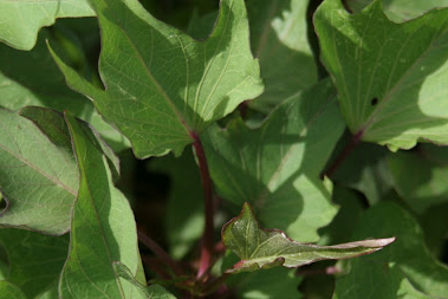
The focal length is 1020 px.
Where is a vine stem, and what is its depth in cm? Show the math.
Location: (206, 208)
Endpoints: (197, 134), (206, 273)
Apparent span = sqrt((206 - 197)^2 + (273 - 134)^2) = 139 px
Real span ≈ 5.3 cm
Depth = focal length * real span / apparent span = 1020 * 5.3 / 139 = 38.9 cm
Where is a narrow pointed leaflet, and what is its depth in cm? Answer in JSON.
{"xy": [110, 293], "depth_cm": 33.2}
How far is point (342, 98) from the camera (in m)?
0.36
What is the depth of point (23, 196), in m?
0.34
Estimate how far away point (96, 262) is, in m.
0.33
